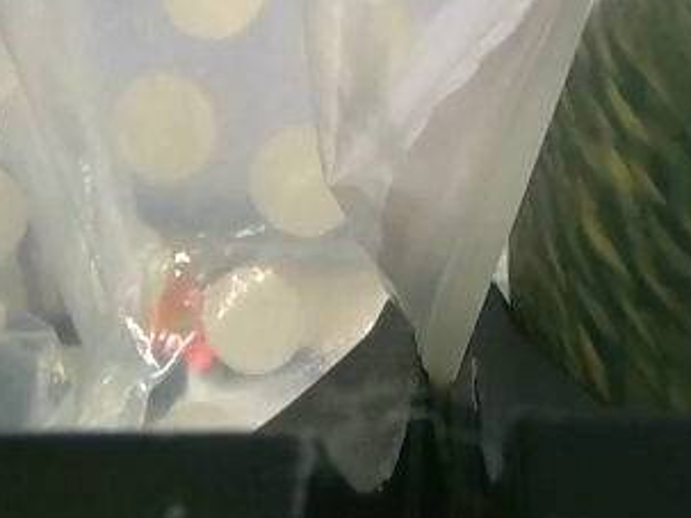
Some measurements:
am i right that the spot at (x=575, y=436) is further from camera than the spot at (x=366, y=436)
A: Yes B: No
B
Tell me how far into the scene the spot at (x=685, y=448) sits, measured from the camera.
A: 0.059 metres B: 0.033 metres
B
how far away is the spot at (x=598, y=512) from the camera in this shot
0.032 metres
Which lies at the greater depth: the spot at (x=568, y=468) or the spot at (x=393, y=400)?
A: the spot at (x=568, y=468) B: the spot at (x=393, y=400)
B
